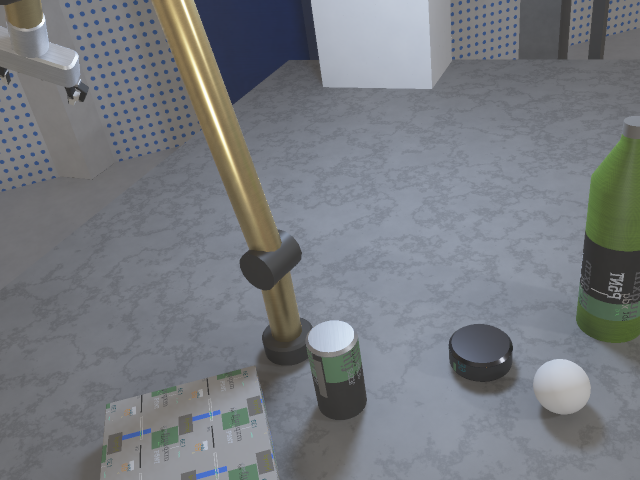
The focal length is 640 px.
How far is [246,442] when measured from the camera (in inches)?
29.59

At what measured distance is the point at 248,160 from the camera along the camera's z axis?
31.21 inches

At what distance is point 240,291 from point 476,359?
0.435 meters

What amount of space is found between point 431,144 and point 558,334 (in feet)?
2.195

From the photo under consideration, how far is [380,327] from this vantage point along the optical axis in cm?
97.2

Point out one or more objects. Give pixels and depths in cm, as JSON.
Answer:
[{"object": "can", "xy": [336, 369], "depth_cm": 77.6}]

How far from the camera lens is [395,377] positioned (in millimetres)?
882

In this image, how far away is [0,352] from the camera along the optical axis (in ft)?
3.446

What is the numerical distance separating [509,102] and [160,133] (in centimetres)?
209.6

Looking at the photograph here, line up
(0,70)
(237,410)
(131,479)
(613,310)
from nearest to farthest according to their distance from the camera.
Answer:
(131,479)
(237,410)
(613,310)
(0,70)

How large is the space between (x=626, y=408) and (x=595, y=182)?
0.282 m

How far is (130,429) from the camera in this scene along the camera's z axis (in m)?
0.794

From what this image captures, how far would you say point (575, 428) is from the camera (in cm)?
77.2

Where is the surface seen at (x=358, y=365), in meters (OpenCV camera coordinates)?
(0.048, 0.157, 0.797)

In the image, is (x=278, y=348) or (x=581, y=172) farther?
(x=581, y=172)

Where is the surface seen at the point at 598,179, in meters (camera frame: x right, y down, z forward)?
(0.343, -0.075, 0.783)

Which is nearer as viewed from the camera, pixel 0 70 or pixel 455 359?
pixel 455 359

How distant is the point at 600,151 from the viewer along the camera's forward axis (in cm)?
133.1
